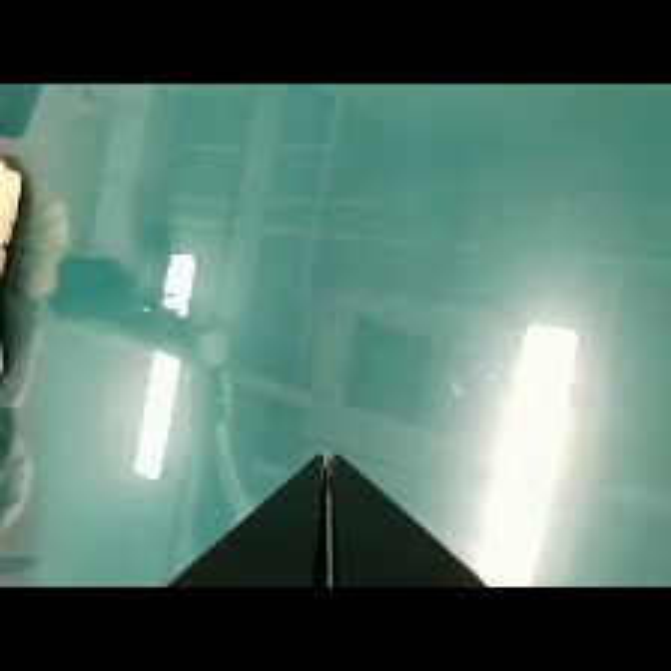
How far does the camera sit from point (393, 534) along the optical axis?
0.122m

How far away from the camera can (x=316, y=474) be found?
0.155 m

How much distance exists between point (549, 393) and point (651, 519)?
0.080 metres

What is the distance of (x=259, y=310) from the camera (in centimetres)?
51.5

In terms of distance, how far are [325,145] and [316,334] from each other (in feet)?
0.439

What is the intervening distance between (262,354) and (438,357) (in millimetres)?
145

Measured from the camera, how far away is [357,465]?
449mm

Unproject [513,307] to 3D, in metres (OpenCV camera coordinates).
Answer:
(0.127, -0.038, 0.392)

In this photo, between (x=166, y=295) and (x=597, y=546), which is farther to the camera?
(x=166, y=295)

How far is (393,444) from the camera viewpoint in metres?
0.433

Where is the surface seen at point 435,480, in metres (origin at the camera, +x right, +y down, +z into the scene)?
(0.087, 0.065, 0.415)

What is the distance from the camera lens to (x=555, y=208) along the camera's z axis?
14.99 inches

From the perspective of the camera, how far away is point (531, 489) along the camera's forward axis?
1.251 feet

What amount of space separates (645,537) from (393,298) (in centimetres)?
19.7

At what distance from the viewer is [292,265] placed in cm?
49.8

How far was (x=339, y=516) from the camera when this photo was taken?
0.476 feet

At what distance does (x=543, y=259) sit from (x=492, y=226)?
3.8cm

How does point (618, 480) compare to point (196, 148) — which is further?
point (196, 148)

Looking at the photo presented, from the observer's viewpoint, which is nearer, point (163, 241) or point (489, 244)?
point (489, 244)

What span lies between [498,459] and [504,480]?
0.012 metres

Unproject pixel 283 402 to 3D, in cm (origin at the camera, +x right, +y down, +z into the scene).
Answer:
(-0.6, 2.2, 49.5)
